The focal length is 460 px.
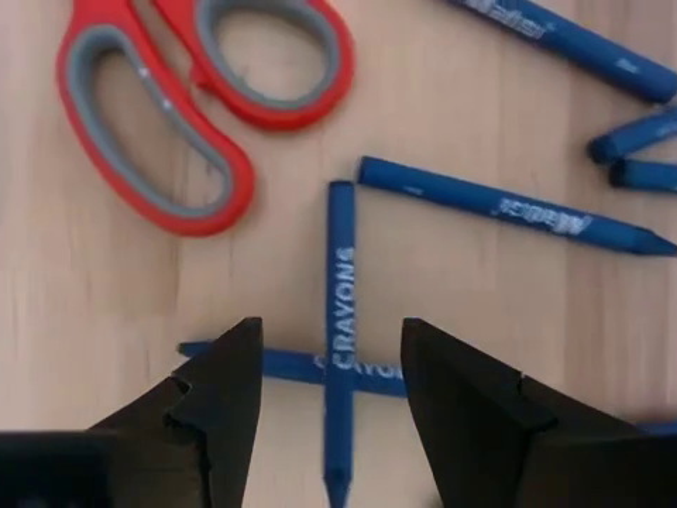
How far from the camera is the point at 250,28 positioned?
0.421ft

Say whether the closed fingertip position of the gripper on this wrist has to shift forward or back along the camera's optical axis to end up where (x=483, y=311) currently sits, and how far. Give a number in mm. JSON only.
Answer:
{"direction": "forward", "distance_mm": 22}

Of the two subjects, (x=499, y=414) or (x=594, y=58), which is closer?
(x=499, y=414)

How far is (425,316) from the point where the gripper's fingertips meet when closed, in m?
0.032

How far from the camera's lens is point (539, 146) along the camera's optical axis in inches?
5.20

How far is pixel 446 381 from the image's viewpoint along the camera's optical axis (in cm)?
8.4

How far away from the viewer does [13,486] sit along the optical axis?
0.108ft

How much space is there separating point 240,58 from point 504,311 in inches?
4.04

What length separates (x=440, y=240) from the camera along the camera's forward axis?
5.15 inches

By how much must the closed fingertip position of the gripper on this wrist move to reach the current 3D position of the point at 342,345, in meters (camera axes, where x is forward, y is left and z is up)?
(0.010, -0.001, -0.004)

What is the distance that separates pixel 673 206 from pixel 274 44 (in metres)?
0.119

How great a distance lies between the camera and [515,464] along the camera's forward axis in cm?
6.5

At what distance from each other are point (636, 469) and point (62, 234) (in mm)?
137

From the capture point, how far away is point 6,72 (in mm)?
125

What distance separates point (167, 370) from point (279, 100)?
0.083 meters

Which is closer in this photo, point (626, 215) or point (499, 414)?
point (499, 414)

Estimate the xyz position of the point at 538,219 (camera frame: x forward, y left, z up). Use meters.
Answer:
(0.126, -0.052, 0.009)

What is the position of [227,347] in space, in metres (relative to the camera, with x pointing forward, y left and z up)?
(0.084, 0.021, -0.018)

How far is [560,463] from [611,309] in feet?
0.297

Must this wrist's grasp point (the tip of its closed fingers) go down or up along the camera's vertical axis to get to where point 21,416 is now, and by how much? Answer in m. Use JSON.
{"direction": "down", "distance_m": 0.029}

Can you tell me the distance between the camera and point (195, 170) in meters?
0.127

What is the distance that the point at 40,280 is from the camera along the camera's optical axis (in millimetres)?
125

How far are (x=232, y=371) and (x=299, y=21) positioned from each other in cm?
10.1

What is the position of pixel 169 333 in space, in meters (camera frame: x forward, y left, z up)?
(0.127, 0.049, -0.023)
